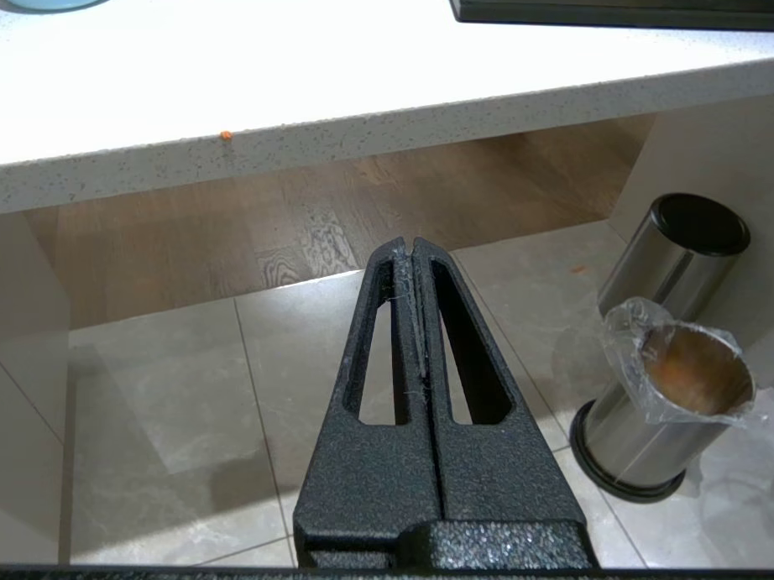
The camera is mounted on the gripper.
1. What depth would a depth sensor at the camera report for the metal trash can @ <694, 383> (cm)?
Around 101.3 cm.
